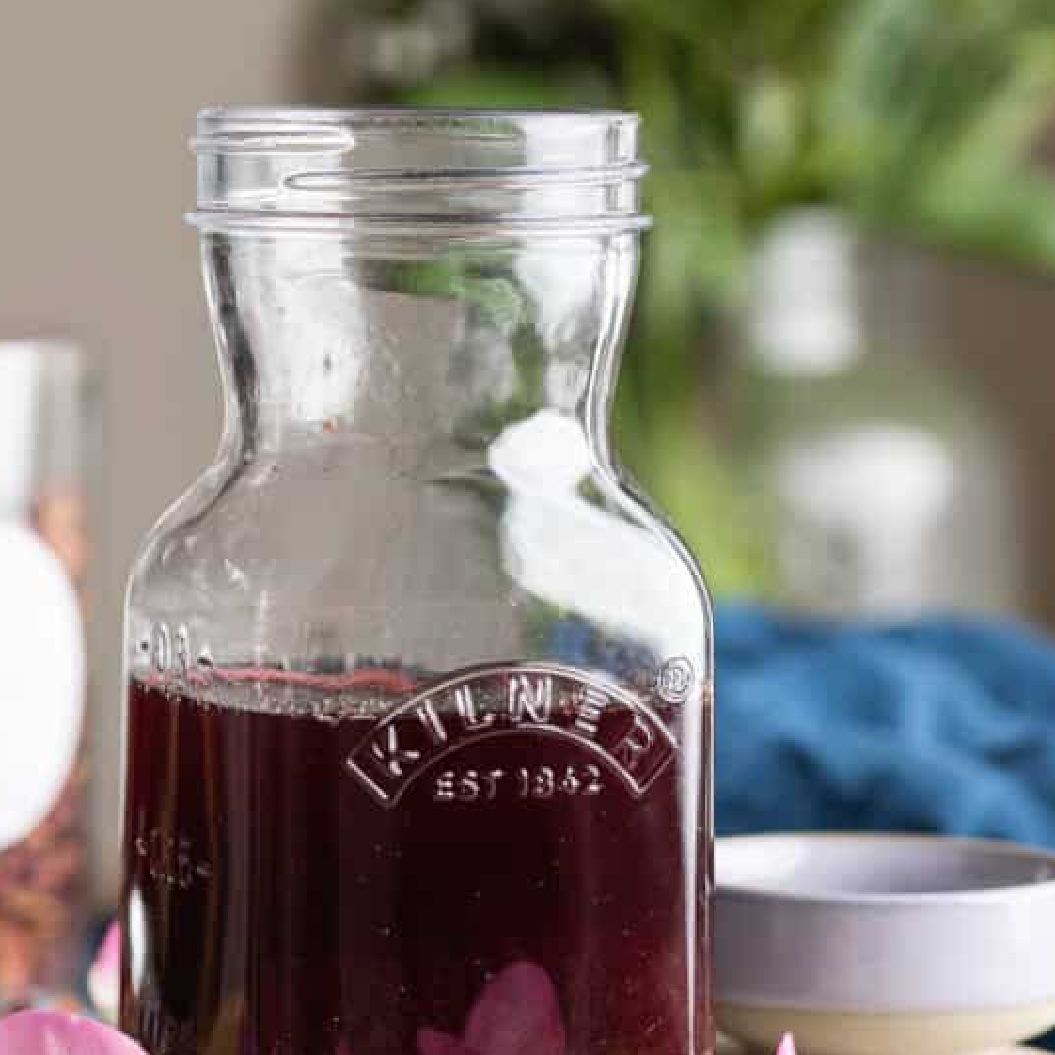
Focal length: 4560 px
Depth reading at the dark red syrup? roughly 659 millimetres
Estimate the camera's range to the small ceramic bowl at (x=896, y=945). roughly 703 millimetres
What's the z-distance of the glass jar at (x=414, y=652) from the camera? roughly 668 millimetres
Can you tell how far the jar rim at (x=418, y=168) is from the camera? roughly 678 millimetres
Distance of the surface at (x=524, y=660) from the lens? roughly 669 millimetres
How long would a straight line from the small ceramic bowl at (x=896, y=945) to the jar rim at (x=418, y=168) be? roughly 142 millimetres
